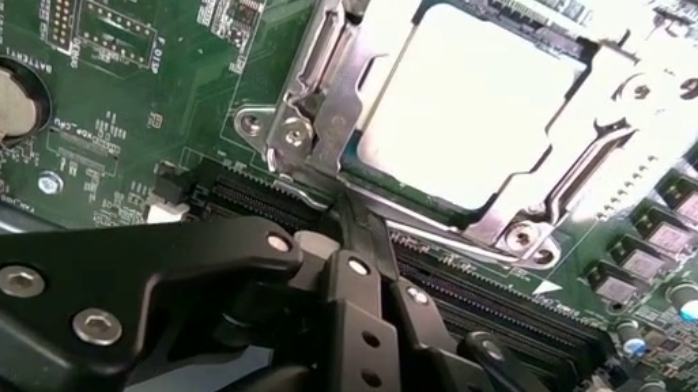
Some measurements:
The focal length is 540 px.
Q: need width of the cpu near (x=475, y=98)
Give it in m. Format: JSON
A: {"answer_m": 0.044}
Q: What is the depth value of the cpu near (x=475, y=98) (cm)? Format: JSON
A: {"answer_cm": 13.0}
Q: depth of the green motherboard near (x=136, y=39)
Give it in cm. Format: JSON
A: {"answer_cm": 14.0}
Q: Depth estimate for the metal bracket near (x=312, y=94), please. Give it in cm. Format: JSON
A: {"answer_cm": 13.8}
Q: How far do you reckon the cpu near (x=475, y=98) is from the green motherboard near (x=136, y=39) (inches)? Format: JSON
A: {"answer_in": 3.5}
